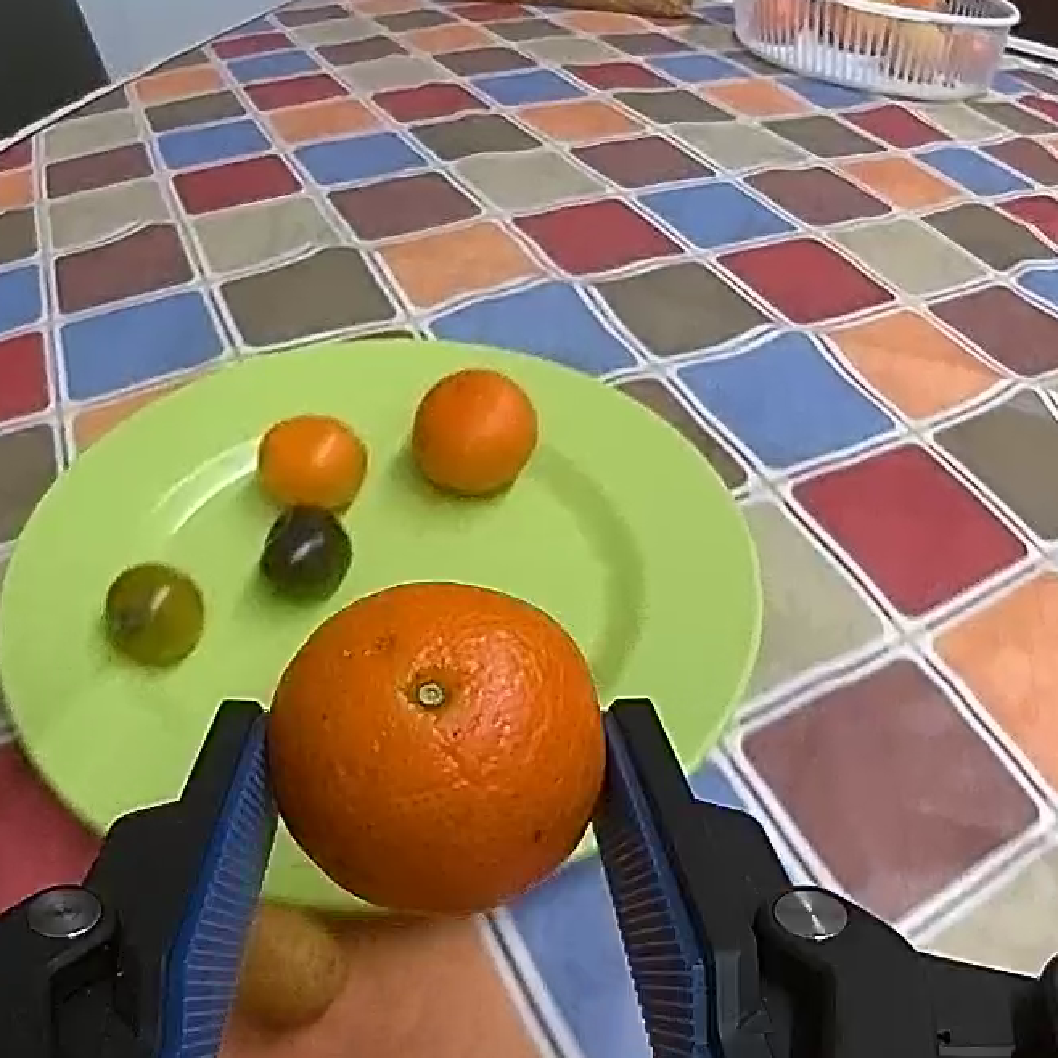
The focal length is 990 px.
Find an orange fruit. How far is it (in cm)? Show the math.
Position in the image: (433, 725)
Edges: (269, 749), (603, 749)
Size in pixels = 603 - 269 = 334 px
Real size: about 3.7 cm
Distance from the camera = focal length * real size / size in pixels = 990 * 3.7 / 334 = 11.0 cm
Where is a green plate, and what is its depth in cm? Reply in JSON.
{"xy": [621, 529], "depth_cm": 30.0}
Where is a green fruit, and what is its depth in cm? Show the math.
Position in the image: (156, 610)
Edges: (154, 563), (154, 666)
Size in pixels = 666 - 563 = 103 px
Real size: about 2.8 cm
Distance from the camera = focal length * real size / size in pixels = 990 * 2.8 / 103 = 26.9 cm
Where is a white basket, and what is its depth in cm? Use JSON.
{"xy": [870, 44], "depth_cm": 68.8}
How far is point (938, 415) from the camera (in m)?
0.363
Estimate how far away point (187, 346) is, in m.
0.412
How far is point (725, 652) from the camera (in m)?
0.252
